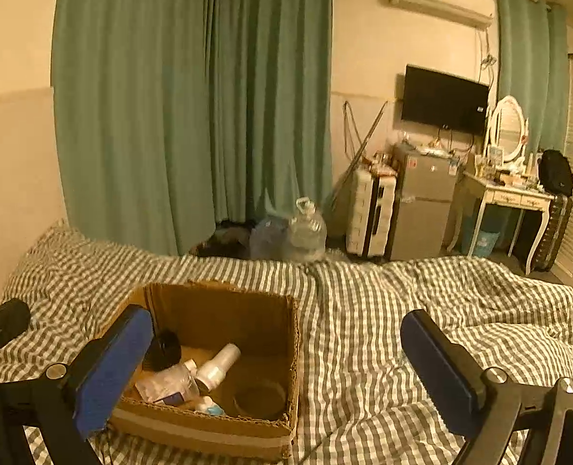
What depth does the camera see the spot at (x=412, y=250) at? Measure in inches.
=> 81.4 in
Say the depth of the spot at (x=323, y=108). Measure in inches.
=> 83.0 in
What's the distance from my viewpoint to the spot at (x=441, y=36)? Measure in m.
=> 1.765 m
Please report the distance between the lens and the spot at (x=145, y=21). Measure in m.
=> 1.128 m
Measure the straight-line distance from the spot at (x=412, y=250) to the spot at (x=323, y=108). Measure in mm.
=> 1232 mm
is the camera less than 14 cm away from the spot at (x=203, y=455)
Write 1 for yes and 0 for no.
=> 0
